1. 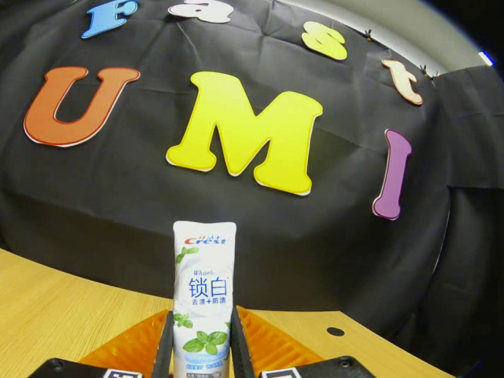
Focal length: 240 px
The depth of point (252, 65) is 57.5 centimeters.
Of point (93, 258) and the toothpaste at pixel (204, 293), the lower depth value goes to the toothpaste at pixel (204, 293).
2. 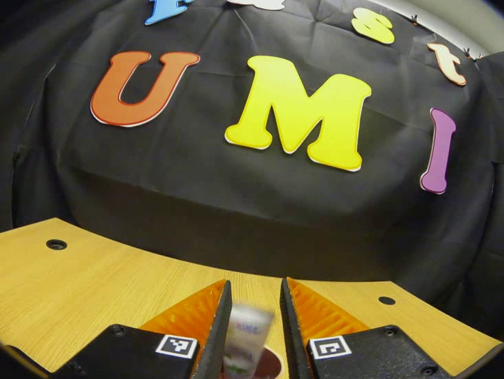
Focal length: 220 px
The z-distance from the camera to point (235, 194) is 50.2 centimeters.
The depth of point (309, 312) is 8.8 centimeters.
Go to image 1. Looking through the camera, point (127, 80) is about 47.7 centimeters away.
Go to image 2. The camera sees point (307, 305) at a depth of 9.5 centimeters.
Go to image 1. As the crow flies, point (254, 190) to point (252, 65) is 40.3 centimeters.
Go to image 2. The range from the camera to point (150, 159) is 48.3 centimeters.
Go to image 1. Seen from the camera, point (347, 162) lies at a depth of 63.3 centimeters.
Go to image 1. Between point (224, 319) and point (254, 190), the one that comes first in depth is point (224, 319).
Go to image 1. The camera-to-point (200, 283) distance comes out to 11.5 centimeters.
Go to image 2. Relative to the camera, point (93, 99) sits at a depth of 45.7 centimeters.
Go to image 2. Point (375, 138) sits 52.9 centimeters from the camera.
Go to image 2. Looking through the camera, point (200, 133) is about 49.7 centimeters away.
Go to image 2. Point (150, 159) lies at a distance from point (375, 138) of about 59.5 centimeters.
